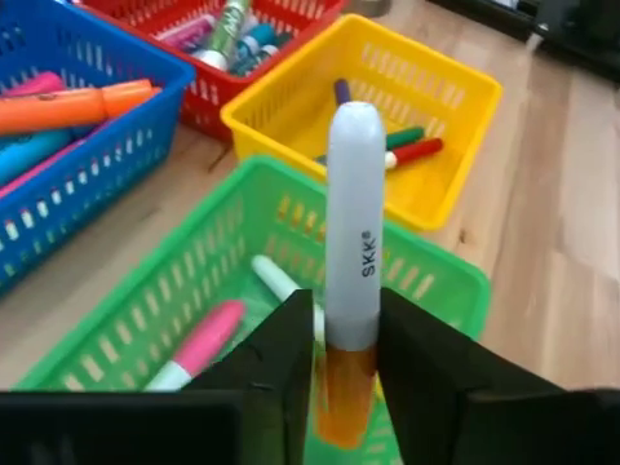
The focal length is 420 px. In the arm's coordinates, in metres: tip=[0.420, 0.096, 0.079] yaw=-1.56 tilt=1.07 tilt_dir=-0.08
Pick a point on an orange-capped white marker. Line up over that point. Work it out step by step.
Orange-capped white marker: pixel (353, 260)
Where the gripper would land: (346, 309)
Gap right in the picture ≈ -0.005 m
Gap up in the picture ≈ -0.005 m (measured parallel to the ground, though from here the point appears above the landing spot)
Picture right, in the arm's axes = (cos(yaw), sin(yaw)) = (cos(-1.56), sin(-1.56)) = (0.011, -1.000)
Picture up, in the arm's axes = (-sin(yaw), cos(yaw)) = (1.000, 0.011)
Move = gap right × picture right + gap up × picture up = -0.005 × (0.011, -1.000) + (-0.005) × (1.000, 0.011) = (-0.005, 0.005) m
Target = tip + move = (0.420, 0.096) + (-0.005, 0.005) = (0.415, 0.101) m
Distance to move = √((-0.005)² + 0.005²) = 0.007 m
Already lined up (within 0.02 m)? 0.007 < 0.02, so yes
